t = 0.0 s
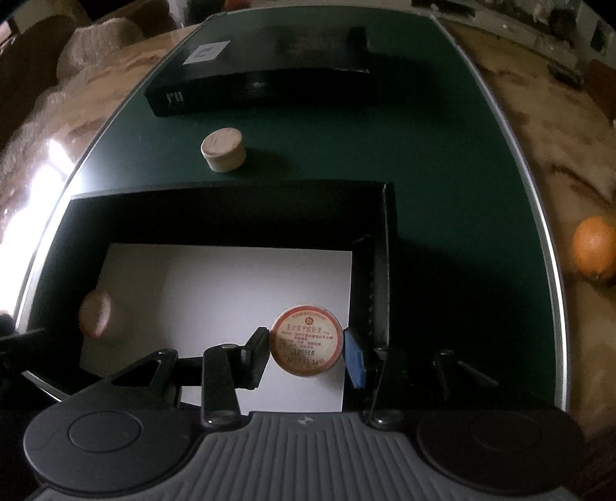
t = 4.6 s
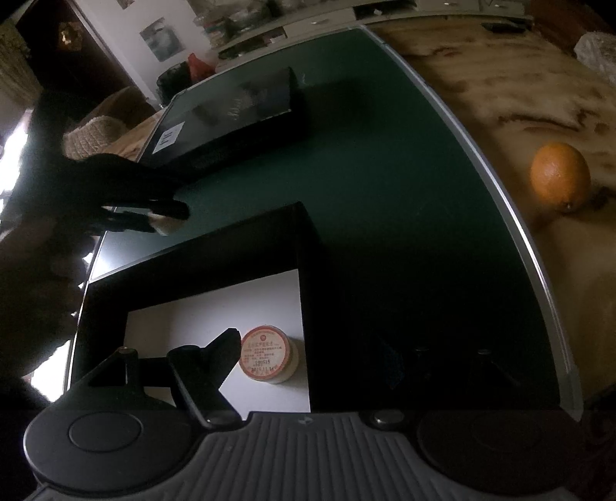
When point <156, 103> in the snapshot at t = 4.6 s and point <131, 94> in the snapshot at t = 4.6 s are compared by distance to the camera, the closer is point <131, 94> in the snapshot at t = 4.6 s.
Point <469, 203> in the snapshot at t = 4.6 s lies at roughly 0.217 metres from the camera.
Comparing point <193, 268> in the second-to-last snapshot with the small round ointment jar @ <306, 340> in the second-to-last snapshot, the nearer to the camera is the small round ointment jar @ <306, 340> in the second-to-last snapshot.
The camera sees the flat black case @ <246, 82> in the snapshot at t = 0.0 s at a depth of 0.260 metres.
